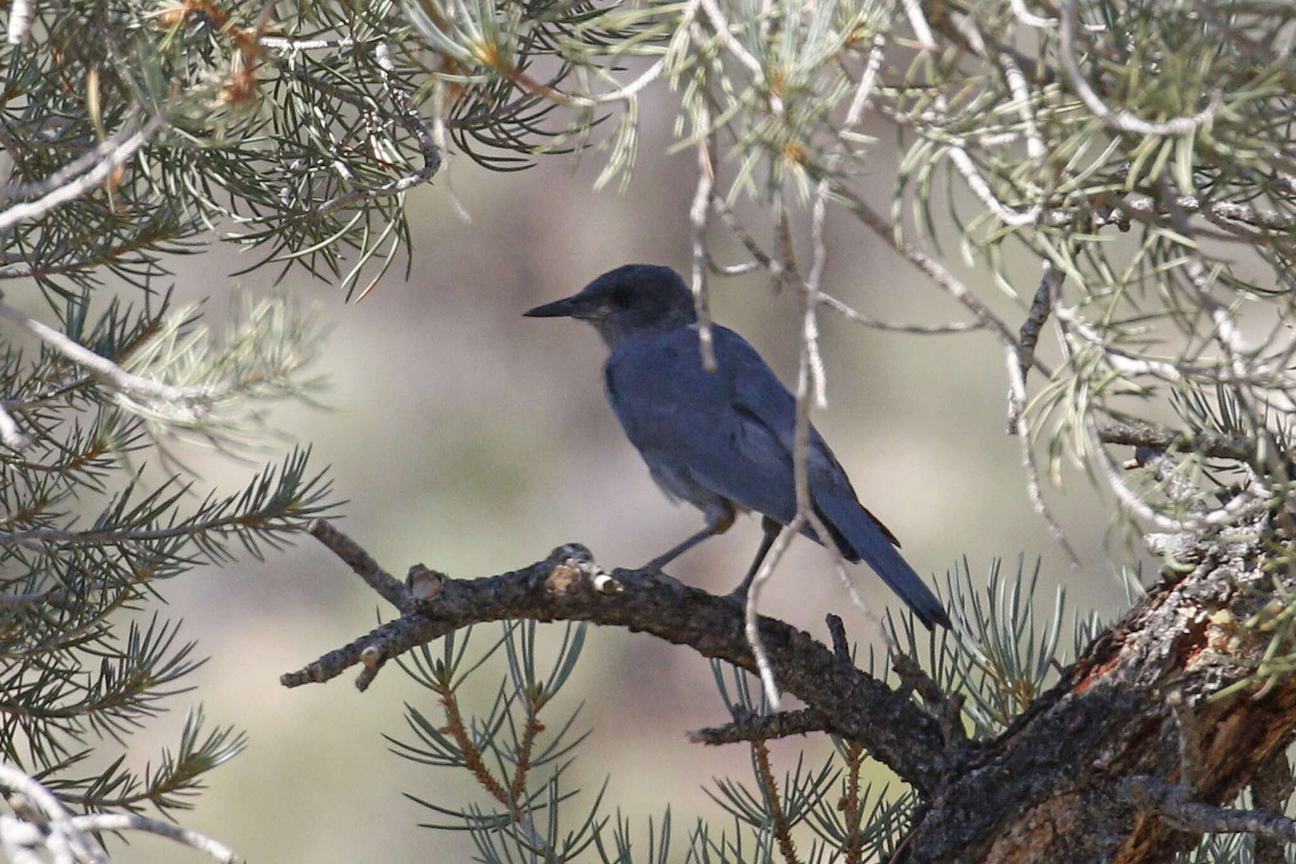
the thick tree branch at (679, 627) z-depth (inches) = 34.7
